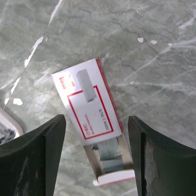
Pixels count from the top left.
[request] What's the distance from my viewpoint to the box at pixel column 88, row 104?
[reply] 146 mm
[request] Where along the depth axis is the point at column 96, row 163, counting from the camera?
[reply] 175 mm
[request] Is the point at column 75, row 170 nearer to the camera than the point at column 148, row 27, or the other way round?
[reply] The point at column 148, row 27
[request] What is the distance between the camera and the point at column 167, row 111?
[reply] 155 mm
[request] distance from camera to the point at column 32, row 9?
[reply] 142 mm
[request] How far apart are the box at pixel column 88, row 104 and the point at column 167, row 111 in real space, point to point?
[reply] 71 mm
[request] What's the depth of the point at column 51, row 17 in this frame?
[reply] 142 mm
